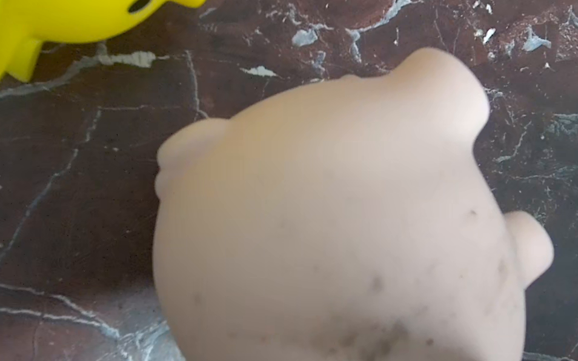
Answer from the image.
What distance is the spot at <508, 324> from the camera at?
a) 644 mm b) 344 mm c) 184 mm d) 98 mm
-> d)
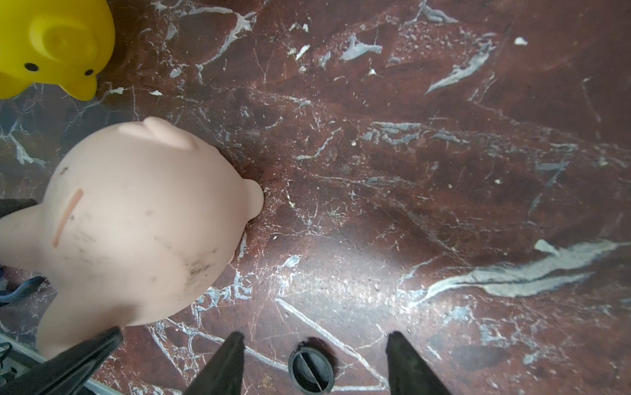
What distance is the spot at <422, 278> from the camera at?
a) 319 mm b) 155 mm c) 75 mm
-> b)
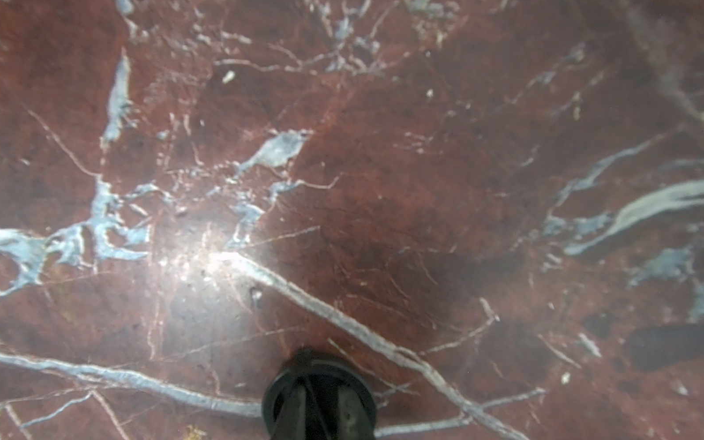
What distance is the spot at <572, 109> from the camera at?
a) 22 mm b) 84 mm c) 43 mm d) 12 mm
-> b)
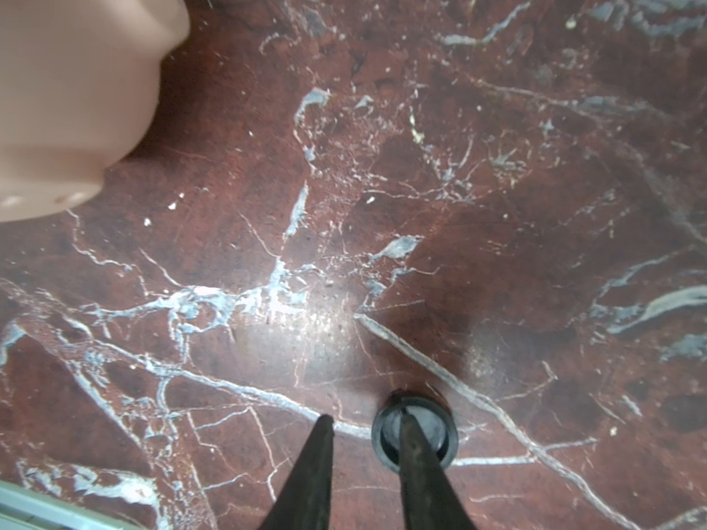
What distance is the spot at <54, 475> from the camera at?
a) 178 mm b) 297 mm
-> a)
